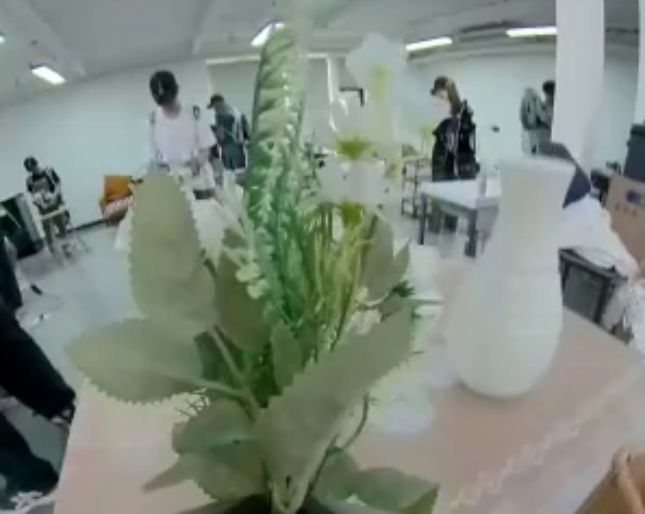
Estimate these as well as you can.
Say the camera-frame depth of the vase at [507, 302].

0.249 meters

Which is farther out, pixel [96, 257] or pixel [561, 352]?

Pixel [96, 257]

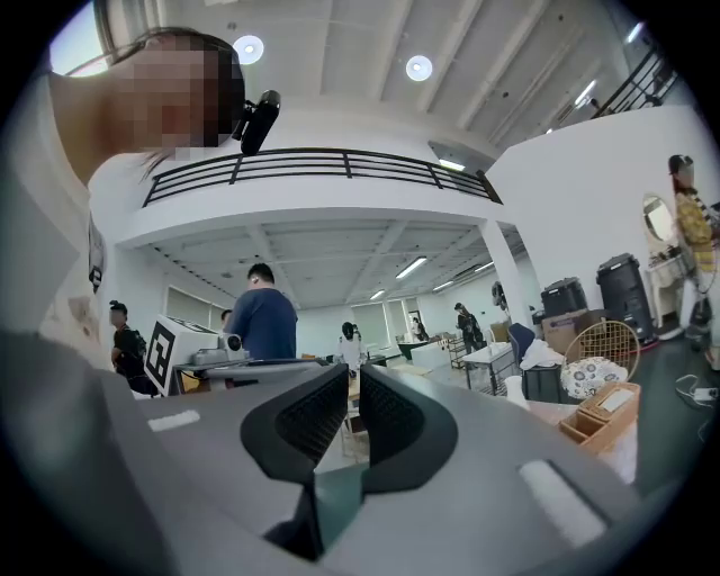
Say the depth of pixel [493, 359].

1.532 meters

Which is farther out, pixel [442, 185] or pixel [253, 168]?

Pixel [442, 185]

